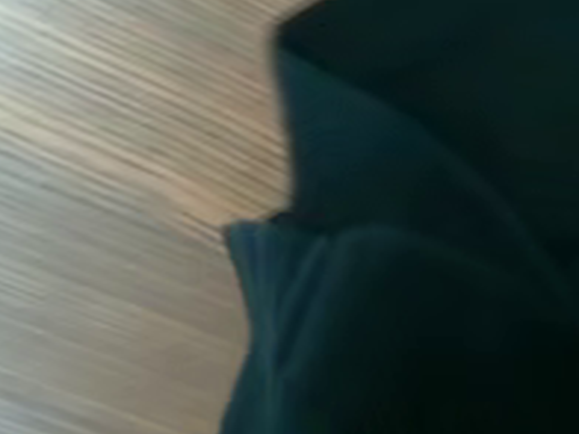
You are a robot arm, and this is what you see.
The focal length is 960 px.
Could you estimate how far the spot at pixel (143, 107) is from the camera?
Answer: Somewhere near 271 mm.
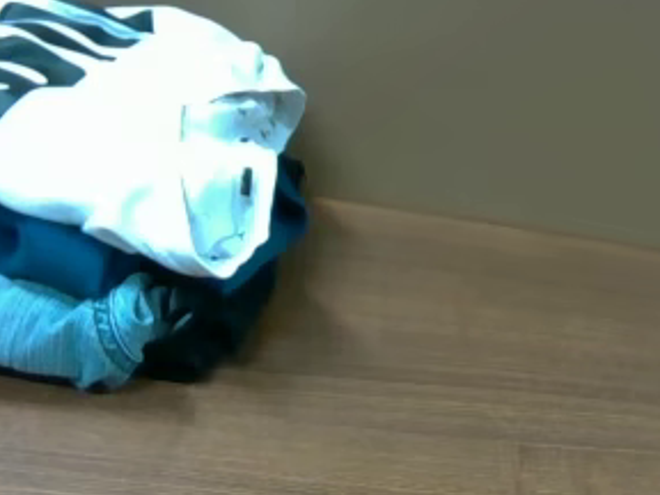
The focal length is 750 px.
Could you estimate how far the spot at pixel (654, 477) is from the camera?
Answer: Somewhere near 356 mm.
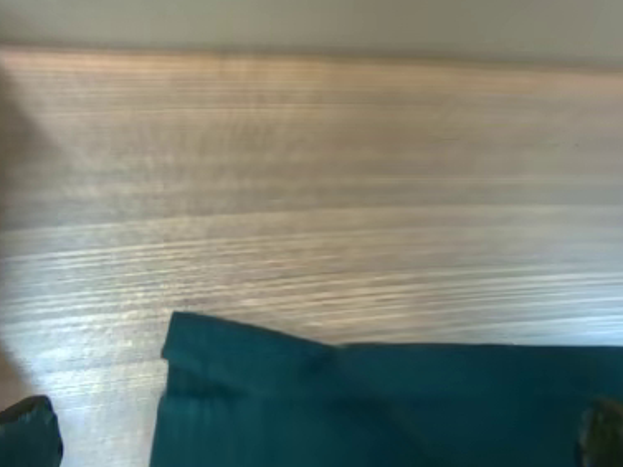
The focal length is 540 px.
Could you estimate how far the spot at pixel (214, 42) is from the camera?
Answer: Somewhere near 302 mm.
